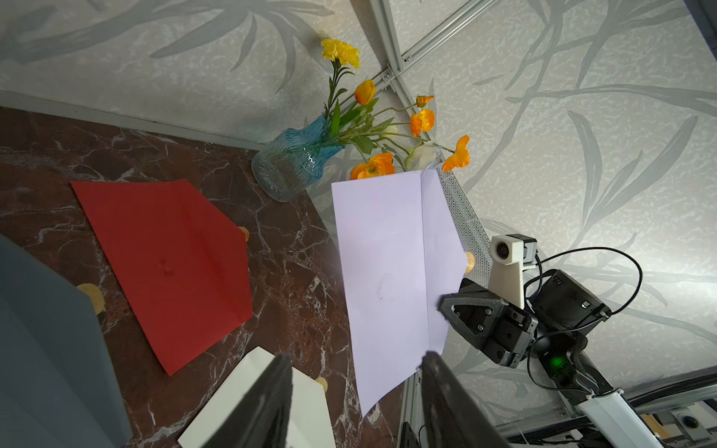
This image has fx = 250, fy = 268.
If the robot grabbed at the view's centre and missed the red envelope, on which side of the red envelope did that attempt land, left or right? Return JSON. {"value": "right"}
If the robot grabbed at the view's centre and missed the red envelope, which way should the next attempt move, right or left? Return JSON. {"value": "left"}
